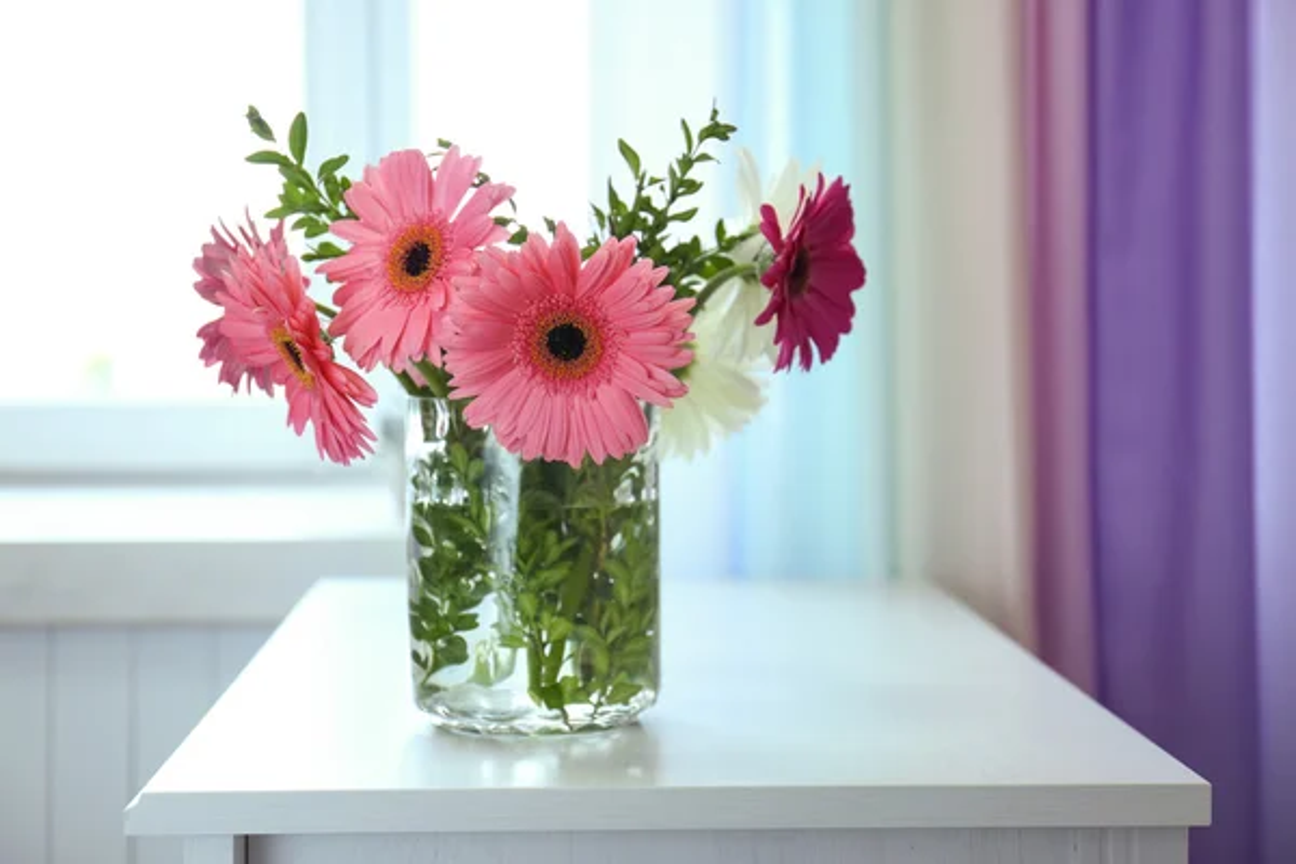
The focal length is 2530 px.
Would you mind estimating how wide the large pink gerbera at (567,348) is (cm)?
10.0cm
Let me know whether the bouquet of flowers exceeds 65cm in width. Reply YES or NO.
NO
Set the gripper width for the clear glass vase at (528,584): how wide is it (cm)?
11.5cm
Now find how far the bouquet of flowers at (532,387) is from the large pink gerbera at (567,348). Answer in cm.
2.1cm
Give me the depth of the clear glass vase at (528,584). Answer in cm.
109.8cm
